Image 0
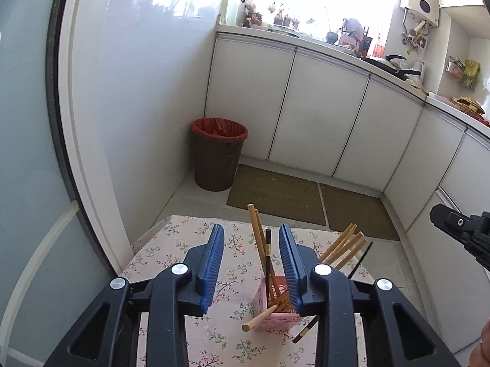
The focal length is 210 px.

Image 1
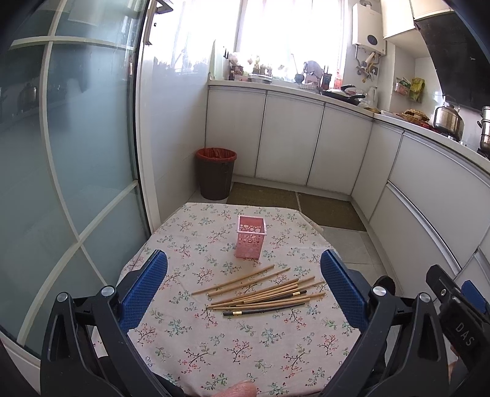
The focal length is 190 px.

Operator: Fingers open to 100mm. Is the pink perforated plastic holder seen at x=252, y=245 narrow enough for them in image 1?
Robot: Yes
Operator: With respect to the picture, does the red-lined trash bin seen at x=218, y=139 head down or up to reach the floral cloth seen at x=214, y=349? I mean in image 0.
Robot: Down
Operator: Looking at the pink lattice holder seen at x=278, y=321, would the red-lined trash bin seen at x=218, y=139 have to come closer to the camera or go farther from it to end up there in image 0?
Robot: Closer
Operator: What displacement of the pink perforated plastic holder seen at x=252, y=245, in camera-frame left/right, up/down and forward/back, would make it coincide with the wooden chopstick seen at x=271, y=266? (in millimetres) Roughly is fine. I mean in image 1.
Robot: Right: 53mm, down: 66mm and forward: 5mm
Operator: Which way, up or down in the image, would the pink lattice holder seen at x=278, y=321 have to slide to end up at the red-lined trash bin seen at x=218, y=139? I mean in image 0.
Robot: Up
